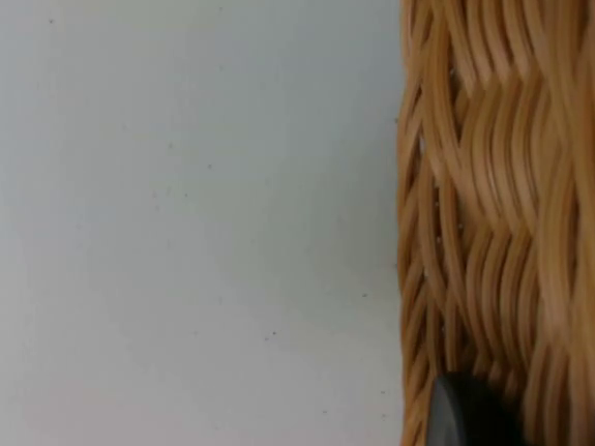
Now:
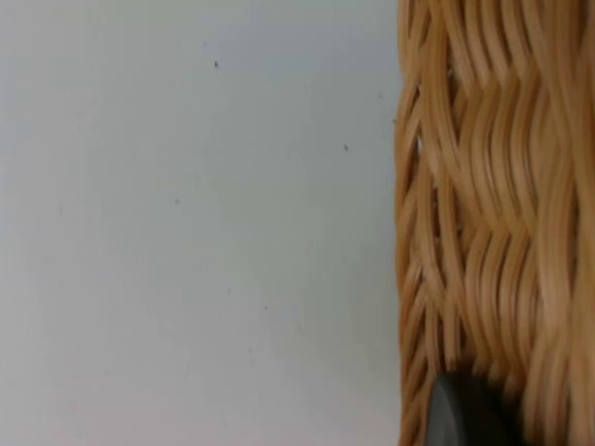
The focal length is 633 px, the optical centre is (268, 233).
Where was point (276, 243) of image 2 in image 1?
[178, 82]
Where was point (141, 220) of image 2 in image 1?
[7, 59]
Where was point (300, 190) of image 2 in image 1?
[202, 17]
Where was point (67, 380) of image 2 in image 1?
out of view
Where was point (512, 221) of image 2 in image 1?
moved
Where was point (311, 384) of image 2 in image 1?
[231, 239]
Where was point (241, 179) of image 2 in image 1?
[128, 4]
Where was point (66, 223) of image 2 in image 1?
out of view
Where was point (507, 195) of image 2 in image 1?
moved
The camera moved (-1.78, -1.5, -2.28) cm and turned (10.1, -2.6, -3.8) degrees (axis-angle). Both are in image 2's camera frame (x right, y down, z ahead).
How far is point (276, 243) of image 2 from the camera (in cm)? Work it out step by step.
Same point in image 1: (178, 82)
Lens distortion: small
With the camera's turn undone = (178, 82) rotated by (-10.1, 2.6, 3.8) degrees = (215, 192)
Shift in x = 215 − 276 = -61 px
Pixels from centre = 215 − 268 = -53 px
Depth = (focal length × move right − pixels from centre × move ahead) ÷ shift = (633 × (-1.78) − (-53) × (-2.28)) ÷ (-61) = (-1126.74 − 120.84) ÷ (-61) = -1247.58 ÷ (-61) = 20.5 cm
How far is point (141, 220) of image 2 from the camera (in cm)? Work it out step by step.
Same point in image 1: (7, 59)
Lens distortion: small
With the camera's turn undone = (7, 59) rotated by (-10.1, 2.6, 3.8) degrees = (56, 161)
Shift in x = 56 − 141 = -85 px
Pixels from centre = 56 − 268 = -212 px
Depth = (focal length × move right − pixels from centre × move ahead) ÷ shift = (633 × (-1.78) − (-212) × (-2.28)) ÷ (-85) = (-1126.74 − 483.36) ÷ (-85) = -1610.1 ÷ (-85) = 18.9 cm
